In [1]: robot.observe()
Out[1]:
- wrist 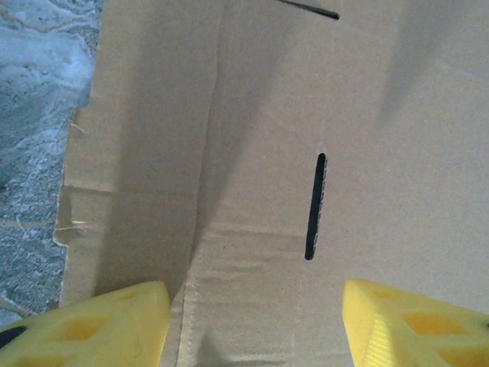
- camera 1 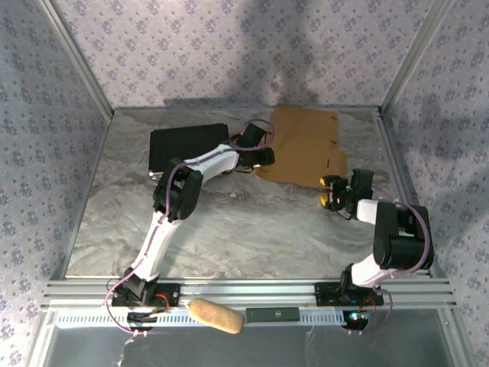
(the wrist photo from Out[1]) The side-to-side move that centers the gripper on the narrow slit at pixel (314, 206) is 2.4 cm to the right.
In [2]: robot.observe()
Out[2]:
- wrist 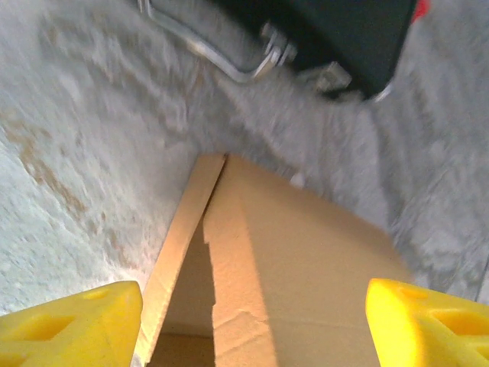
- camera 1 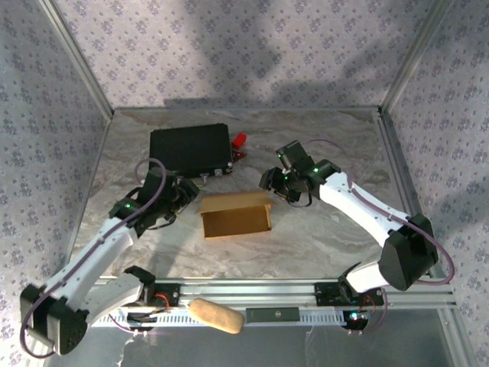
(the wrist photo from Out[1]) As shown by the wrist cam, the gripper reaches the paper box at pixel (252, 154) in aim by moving up.
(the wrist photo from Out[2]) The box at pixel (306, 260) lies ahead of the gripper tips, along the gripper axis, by 7.9 cm.
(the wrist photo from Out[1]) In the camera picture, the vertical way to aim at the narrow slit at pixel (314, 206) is up.
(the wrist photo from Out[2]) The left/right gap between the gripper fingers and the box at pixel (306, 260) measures 3.4 cm to the right.
